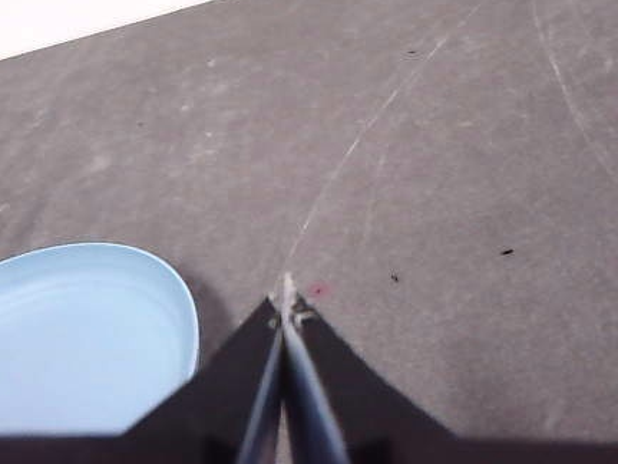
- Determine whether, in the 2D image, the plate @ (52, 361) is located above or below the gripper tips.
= below
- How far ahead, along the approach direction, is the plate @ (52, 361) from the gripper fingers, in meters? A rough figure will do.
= 0.15
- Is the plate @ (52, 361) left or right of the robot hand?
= left
